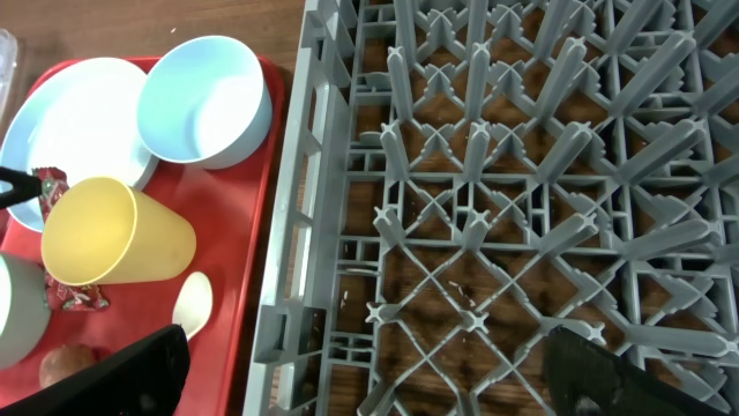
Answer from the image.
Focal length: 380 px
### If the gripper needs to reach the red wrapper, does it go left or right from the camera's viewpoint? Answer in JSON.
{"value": "left"}

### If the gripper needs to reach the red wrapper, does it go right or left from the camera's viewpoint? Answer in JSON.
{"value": "left"}

